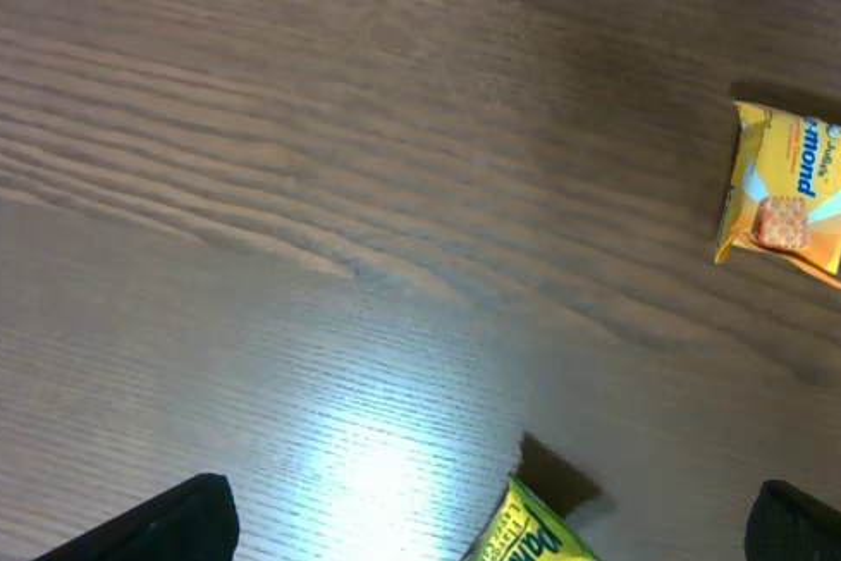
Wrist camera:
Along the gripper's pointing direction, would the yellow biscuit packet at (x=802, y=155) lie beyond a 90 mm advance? Yes
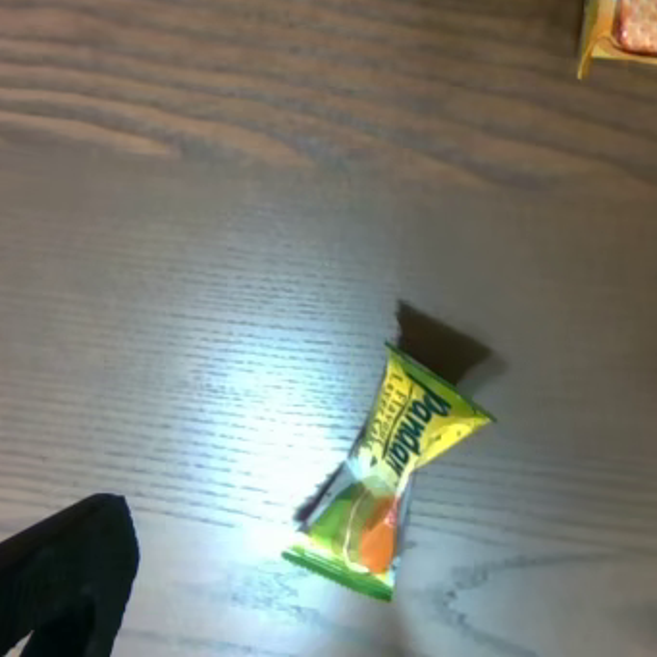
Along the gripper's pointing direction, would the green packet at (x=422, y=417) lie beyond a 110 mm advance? Yes
